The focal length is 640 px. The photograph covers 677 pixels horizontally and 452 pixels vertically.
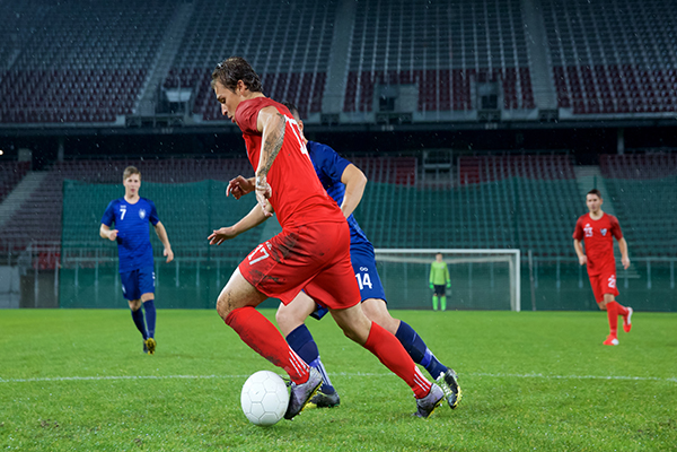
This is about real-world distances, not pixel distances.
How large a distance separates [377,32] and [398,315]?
733 inches

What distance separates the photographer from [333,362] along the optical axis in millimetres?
6082

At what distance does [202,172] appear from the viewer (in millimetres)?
23609

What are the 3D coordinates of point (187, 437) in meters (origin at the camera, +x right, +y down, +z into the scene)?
(-0.71, 1.00, 3.03)

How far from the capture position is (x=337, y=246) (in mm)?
3018

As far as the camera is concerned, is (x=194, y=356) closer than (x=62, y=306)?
Yes

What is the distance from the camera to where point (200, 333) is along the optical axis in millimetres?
9320

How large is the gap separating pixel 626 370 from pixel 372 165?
1909 cm

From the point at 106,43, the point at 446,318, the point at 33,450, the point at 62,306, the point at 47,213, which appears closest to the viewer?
the point at 33,450

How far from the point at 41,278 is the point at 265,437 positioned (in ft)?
49.5

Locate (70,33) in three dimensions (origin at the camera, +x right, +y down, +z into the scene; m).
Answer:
(-12.40, -8.90, 29.50)

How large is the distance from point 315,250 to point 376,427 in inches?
39.7

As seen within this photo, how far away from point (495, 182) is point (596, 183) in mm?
2633

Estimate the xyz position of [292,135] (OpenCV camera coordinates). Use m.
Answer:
(-0.22, -0.43, 3.04)

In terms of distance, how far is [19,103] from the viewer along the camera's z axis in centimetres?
2617

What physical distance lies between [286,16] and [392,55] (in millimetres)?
6233

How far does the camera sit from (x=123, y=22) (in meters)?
30.2

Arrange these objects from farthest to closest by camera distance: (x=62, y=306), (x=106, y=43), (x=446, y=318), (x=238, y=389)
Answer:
(x=106, y=43)
(x=62, y=306)
(x=446, y=318)
(x=238, y=389)

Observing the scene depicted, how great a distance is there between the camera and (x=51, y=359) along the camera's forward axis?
6.29m

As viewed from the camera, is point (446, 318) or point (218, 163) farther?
point (218, 163)

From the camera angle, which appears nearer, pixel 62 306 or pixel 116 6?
pixel 62 306

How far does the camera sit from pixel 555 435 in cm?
309

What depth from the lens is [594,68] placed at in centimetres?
2627
